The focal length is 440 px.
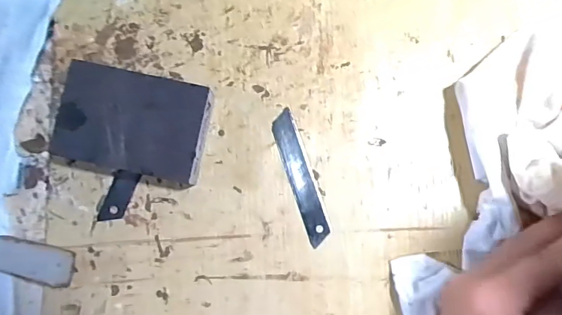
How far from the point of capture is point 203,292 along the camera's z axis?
317mm

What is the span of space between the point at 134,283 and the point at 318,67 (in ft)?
0.69

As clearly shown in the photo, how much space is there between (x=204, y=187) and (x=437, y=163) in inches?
6.79

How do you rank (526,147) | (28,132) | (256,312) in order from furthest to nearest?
(28,132) → (256,312) → (526,147)

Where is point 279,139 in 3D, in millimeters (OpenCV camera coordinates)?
(-1, -13, 330)

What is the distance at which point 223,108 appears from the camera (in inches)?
13.17

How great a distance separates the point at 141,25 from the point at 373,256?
24.8 centimetres

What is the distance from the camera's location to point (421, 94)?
332 millimetres

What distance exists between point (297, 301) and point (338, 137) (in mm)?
123

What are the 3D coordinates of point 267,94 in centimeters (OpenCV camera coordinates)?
(-1.0, -4.7, 33.5)

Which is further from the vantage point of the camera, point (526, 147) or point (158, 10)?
point (158, 10)

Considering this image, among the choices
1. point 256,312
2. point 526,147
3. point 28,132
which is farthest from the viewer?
point 28,132

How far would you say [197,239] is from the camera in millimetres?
324

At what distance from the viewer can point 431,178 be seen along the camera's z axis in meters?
0.33

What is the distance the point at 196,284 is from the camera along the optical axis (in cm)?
31.8

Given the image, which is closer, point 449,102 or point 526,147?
point 526,147

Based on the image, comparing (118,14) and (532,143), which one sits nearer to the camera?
(532,143)

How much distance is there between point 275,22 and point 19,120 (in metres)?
0.22

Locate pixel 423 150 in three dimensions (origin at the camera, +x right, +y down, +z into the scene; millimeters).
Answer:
(105, -5, 328)

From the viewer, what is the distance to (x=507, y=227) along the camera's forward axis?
0.983ft

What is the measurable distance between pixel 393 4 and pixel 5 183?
0.33m

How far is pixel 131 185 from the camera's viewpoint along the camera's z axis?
0.33 m

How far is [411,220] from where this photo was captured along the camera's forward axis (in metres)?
0.32
